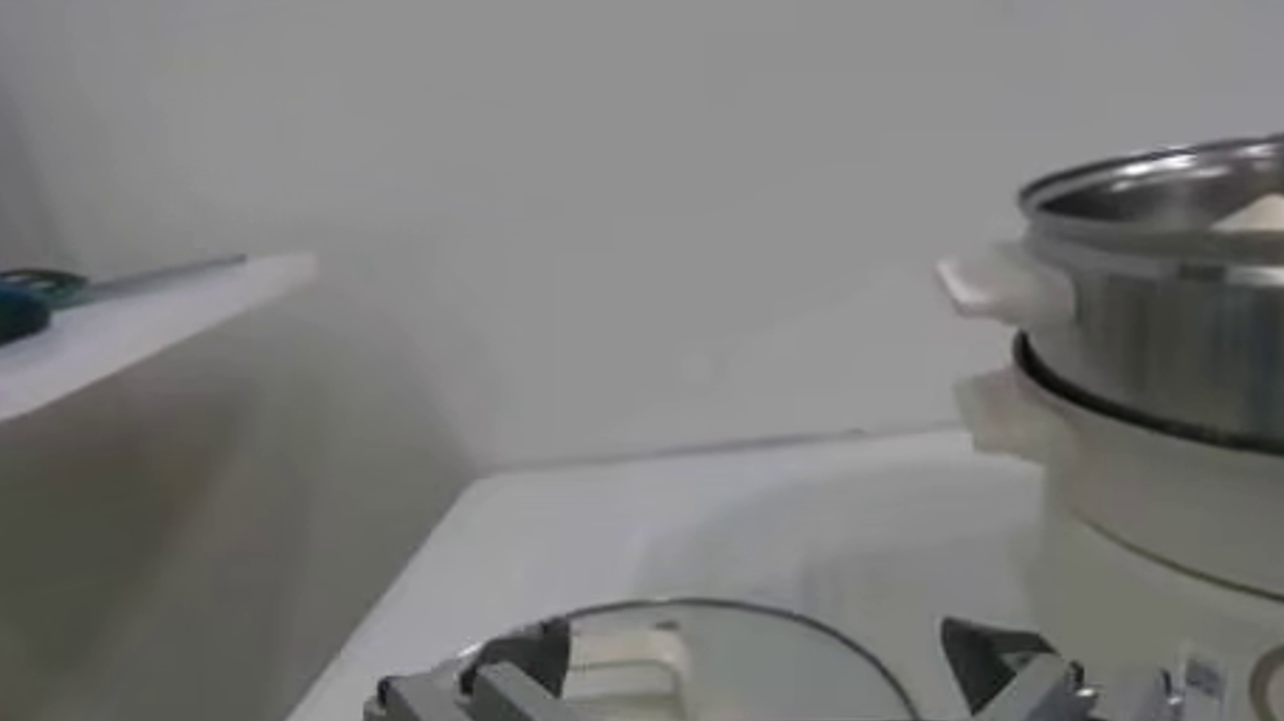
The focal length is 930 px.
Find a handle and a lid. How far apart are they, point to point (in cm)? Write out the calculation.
Handle: at (998, 283), depth ≈ 37.2 cm
Lid: at (634, 646), depth ≈ 38.7 cm
Offset in the image plane ≈ 21.0 cm
Depth offset = 38.7 - 37.2 = 1.5 cm
Straight-line distance = √(offset in the image plane² + depth offset²) = √(21.0² + 1.5²) = 21.1 cm
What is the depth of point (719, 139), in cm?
68.3
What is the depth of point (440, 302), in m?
0.74
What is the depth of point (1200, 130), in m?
0.66
